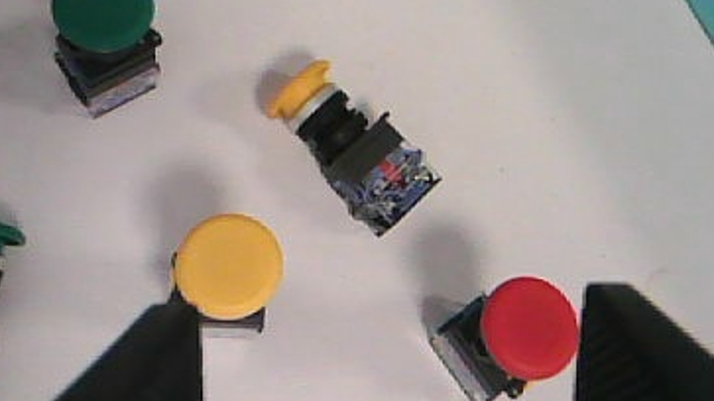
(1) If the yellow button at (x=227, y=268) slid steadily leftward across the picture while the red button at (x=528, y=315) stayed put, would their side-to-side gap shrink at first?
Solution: No
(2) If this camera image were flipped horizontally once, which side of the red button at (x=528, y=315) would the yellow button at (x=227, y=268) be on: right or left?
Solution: Right
